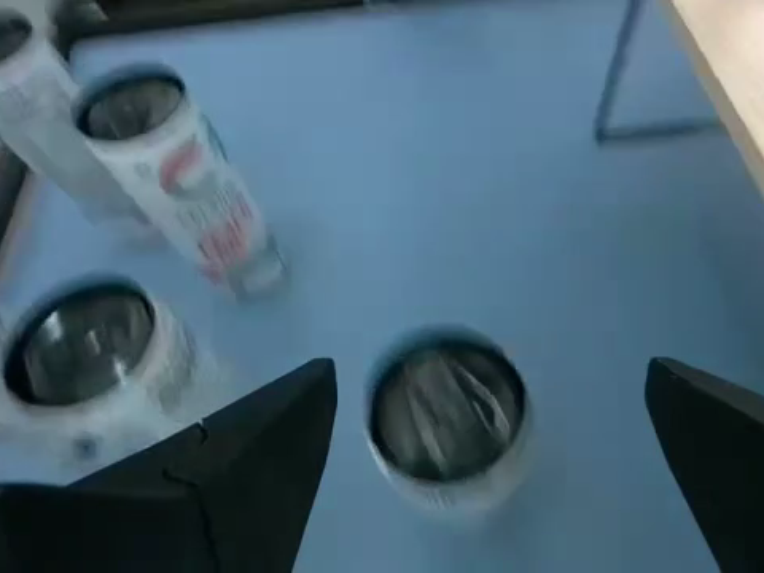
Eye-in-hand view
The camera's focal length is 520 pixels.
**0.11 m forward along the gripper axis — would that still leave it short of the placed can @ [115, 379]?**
No.

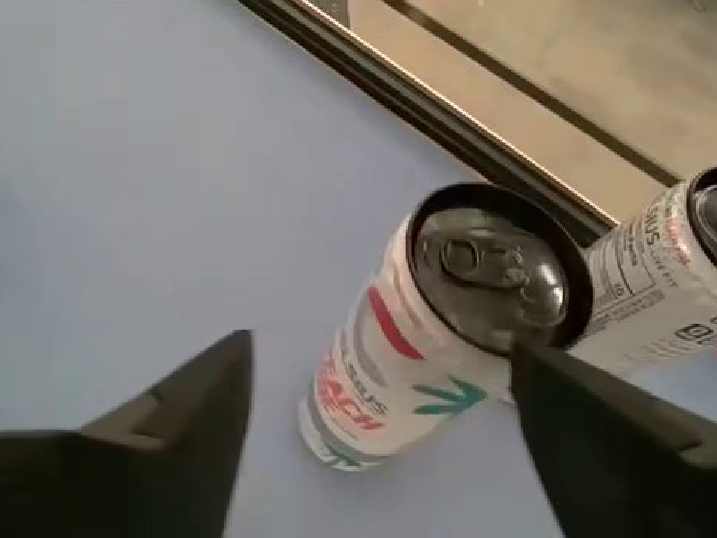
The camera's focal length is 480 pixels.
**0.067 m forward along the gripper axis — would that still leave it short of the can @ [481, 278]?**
No.

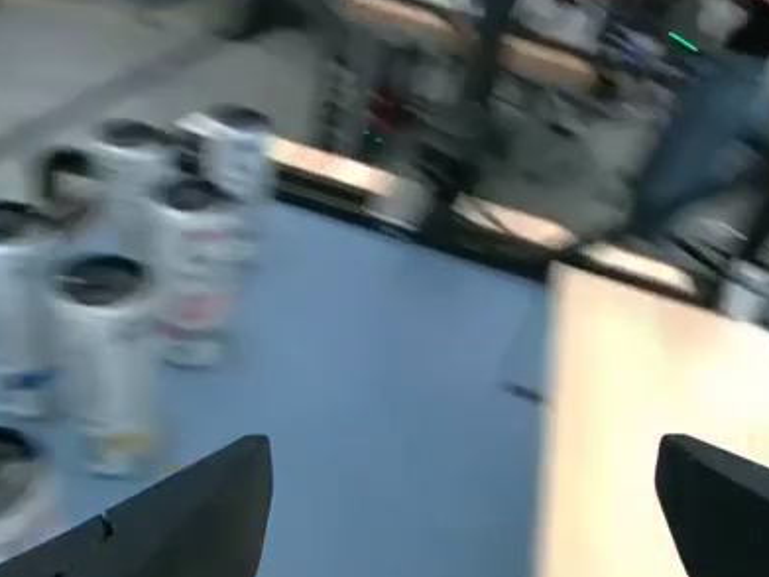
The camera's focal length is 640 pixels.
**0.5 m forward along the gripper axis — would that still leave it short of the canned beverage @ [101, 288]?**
No.

